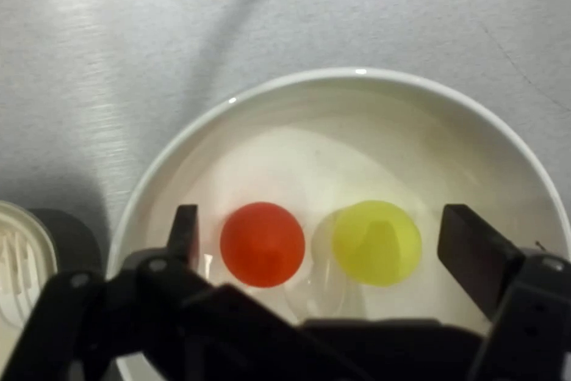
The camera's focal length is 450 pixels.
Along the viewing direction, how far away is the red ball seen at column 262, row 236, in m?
Estimated at 0.202 m.

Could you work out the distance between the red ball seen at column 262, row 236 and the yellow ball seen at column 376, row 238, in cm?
That's roughly 5.1 cm.

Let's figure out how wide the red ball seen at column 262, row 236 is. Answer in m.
0.039 m wide.

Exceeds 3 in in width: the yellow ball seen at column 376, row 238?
Nope

